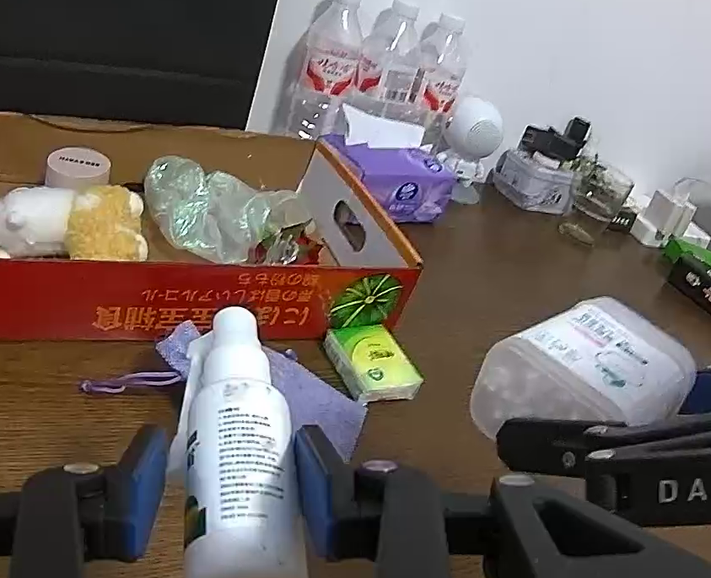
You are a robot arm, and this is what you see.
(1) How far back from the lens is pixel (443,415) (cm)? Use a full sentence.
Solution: The depth of pixel (443,415) is 45.3 centimeters.
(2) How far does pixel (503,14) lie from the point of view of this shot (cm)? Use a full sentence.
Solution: Pixel (503,14) is at a depth of 76.3 centimeters.
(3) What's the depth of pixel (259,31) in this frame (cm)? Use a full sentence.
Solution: The range from the camera to pixel (259,31) is 53.3 centimeters.
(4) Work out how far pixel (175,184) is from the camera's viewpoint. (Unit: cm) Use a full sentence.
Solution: From the viewpoint of this photo, pixel (175,184) is 51.3 centimeters away.
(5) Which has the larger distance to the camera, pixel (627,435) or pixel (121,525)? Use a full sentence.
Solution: Measured from the camera, the farther of pixel (627,435) and pixel (121,525) is pixel (627,435).
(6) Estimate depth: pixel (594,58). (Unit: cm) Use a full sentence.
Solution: The depth of pixel (594,58) is 86.0 centimeters.
